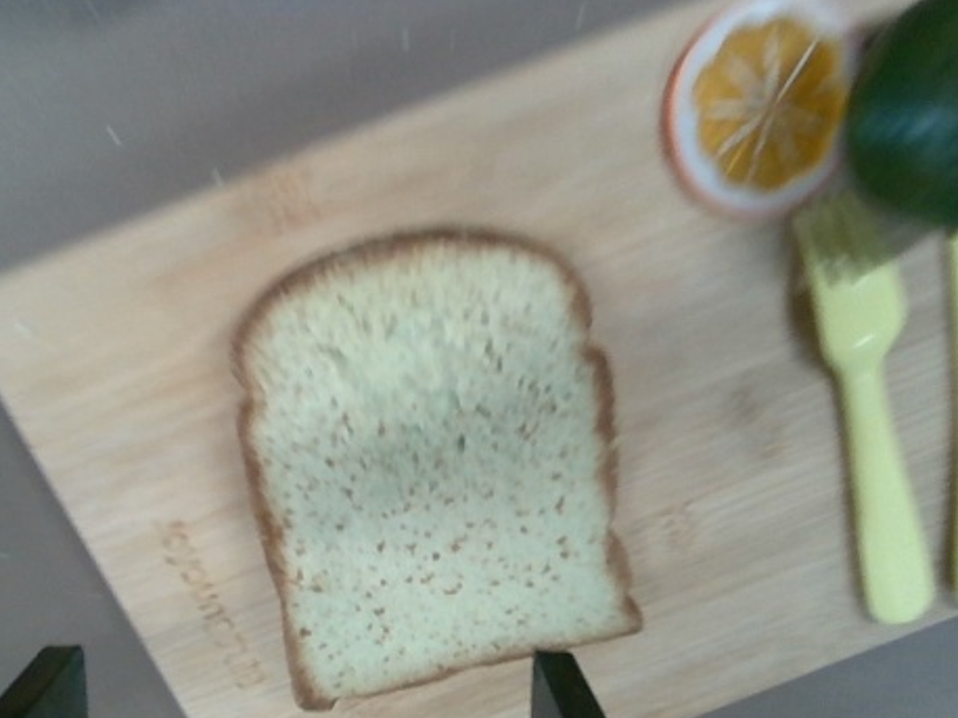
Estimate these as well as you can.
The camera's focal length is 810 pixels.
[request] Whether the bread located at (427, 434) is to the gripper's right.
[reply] yes
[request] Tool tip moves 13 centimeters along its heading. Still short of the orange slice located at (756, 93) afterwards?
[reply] no
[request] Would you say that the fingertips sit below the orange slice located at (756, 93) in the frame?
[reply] Yes.
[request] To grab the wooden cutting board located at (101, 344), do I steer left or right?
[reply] Easy: left.
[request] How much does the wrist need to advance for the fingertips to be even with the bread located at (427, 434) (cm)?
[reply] 8.3 centimeters more.
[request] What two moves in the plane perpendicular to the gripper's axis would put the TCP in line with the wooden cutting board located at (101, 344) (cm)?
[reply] Move 6.6 centimeters to the left and 6.2 centimeters up.
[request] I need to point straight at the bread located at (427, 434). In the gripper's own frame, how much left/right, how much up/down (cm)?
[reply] To line the gripper up with the bread located at (427, 434) in its own frame, it should move 2.9 centimeters to the right and 3.4 centimeters up.
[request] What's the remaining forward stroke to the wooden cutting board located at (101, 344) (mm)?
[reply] 78 millimeters in the pointing direction.
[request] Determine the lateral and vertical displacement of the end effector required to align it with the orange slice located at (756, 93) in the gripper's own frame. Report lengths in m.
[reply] The alignment correction needed for the orange slice located at (756, 93) in the tool frame is 0.120 meters to the right and 0.132 meters up.
